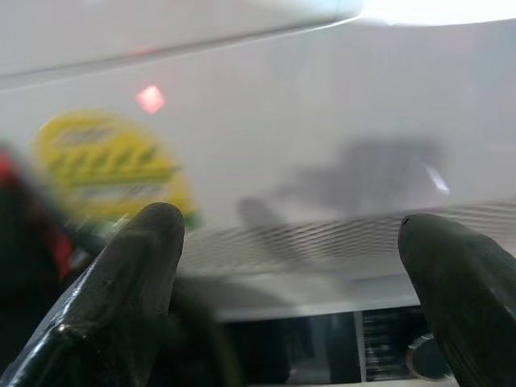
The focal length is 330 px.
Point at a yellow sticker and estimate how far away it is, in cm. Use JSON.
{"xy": [106, 161], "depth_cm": 16.1}
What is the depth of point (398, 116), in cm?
14.0
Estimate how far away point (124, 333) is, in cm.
6.0
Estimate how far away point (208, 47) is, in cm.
12.4
